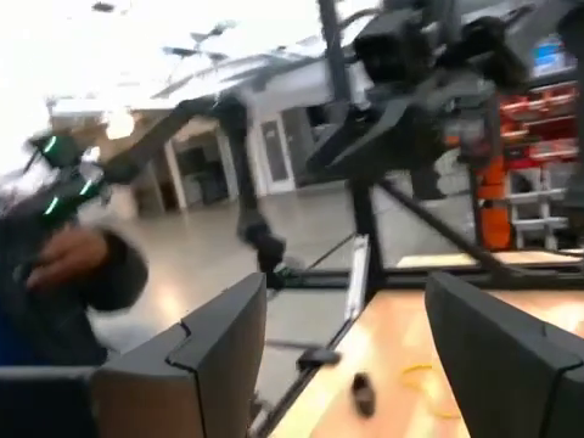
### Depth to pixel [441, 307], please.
0.094 meters

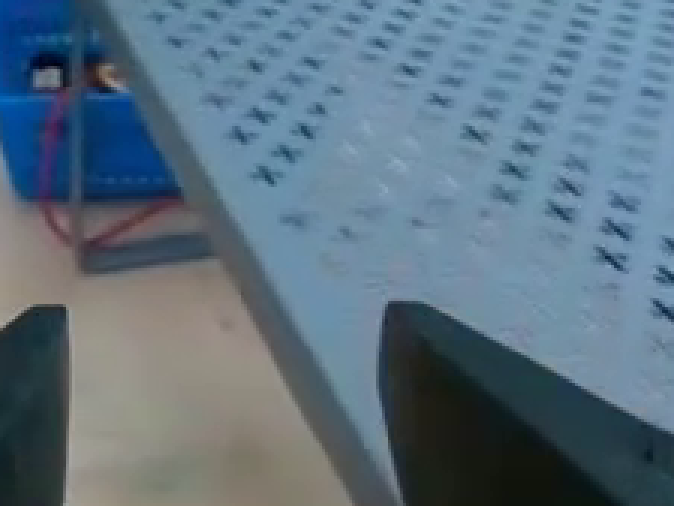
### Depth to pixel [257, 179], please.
0.208 meters

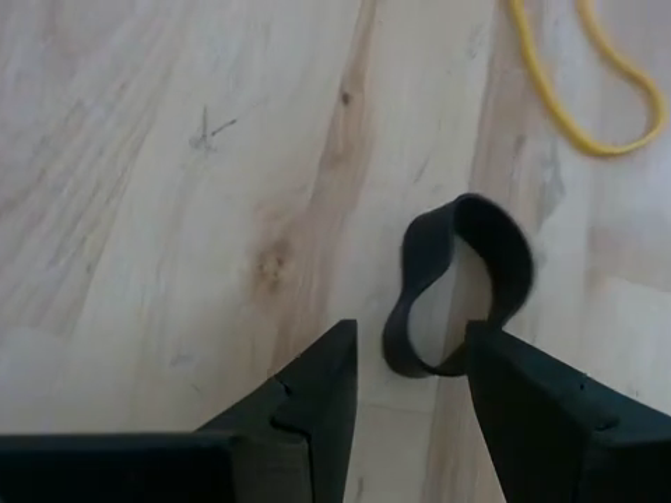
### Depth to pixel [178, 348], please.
0.113 meters

